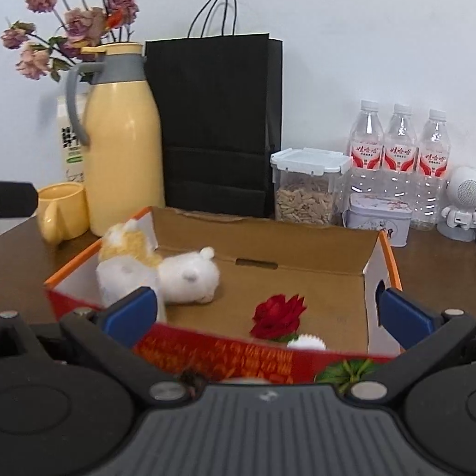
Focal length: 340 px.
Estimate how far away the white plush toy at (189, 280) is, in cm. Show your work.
Actual size: about 5.4 cm
Edges: (182, 254), (195, 302)
Apparent size = sqrt((195 - 182)^2 + (302 - 254)^2) = 50 px
Depth = focal length * actual size / apparent size = 340 * 5.4 / 50 = 36.7 cm
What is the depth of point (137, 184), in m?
0.516
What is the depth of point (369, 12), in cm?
54.8
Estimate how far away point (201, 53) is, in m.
0.548
